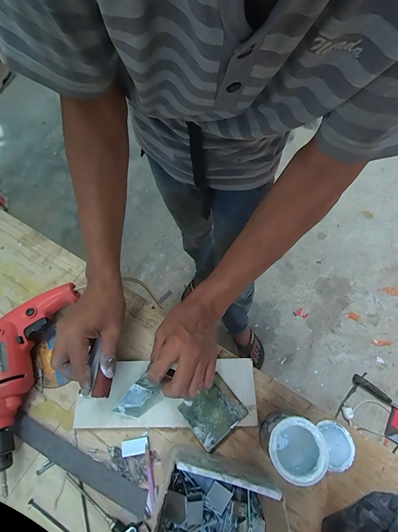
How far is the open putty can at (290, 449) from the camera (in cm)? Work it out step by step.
Opposite edges: (295, 415), (295, 486)
True span ≈ 9.7 cm
Span in the image = 486 − 415 = 71 px
Focal length ≈ 270 px
Distance = focal length × true span / span in the image = 270 × 9.7 / 71 = 36.9 cm
